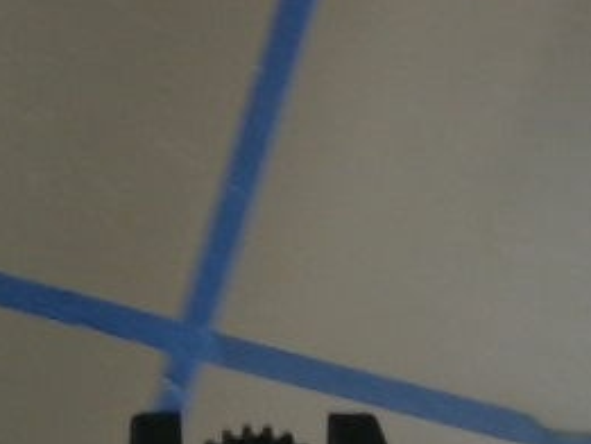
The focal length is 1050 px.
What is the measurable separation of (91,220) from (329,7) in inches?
3.45

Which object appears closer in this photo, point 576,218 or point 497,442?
point 576,218

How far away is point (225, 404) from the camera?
31.6 centimetres

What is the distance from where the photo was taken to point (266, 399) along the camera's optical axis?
0.32 meters

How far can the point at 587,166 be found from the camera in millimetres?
305

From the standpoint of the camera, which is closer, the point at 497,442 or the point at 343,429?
the point at 343,429

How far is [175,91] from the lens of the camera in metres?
0.28

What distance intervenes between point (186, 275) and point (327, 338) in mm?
46

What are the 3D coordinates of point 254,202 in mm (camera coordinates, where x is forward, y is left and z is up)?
(295, 11, 5)

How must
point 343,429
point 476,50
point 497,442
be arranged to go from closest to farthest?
point 343,429 → point 476,50 → point 497,442

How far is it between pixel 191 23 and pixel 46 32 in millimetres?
38

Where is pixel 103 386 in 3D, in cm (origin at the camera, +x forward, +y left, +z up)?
(30.9, 5.6, -4.8)

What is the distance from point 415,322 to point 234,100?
0.09 meters

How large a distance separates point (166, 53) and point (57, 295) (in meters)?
0.08

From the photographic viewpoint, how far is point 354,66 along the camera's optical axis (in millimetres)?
285

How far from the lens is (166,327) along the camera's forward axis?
1.000 feet

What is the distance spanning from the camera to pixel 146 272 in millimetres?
298

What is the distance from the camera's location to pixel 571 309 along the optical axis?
32.1 cm

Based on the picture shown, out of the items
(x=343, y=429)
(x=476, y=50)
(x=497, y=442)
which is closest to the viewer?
(x=343, y=429)

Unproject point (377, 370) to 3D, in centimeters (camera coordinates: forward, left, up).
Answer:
(31.9, -2.3, -4.3)

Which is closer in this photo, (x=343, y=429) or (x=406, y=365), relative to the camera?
(x=343, y=429)

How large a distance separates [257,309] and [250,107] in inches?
2.36

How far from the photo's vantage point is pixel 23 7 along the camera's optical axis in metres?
0.27
